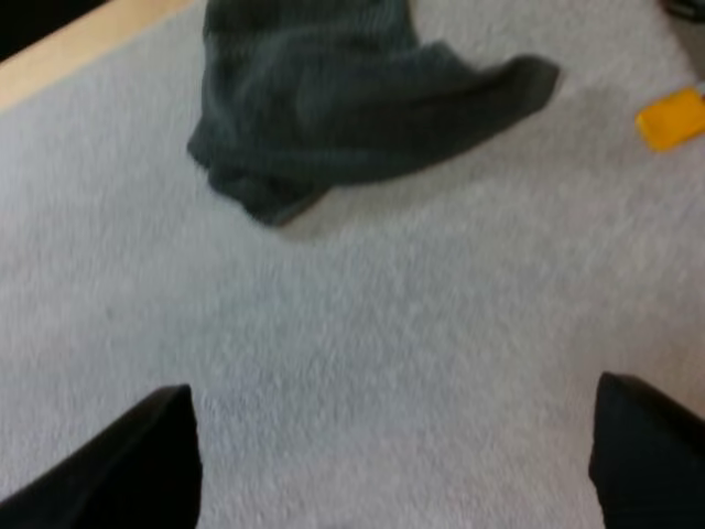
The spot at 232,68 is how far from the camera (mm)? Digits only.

458

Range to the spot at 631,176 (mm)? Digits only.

369

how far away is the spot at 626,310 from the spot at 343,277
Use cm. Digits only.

16.2

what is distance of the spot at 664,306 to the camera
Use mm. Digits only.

337

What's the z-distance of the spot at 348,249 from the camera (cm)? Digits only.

41.8

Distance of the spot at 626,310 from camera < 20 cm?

no

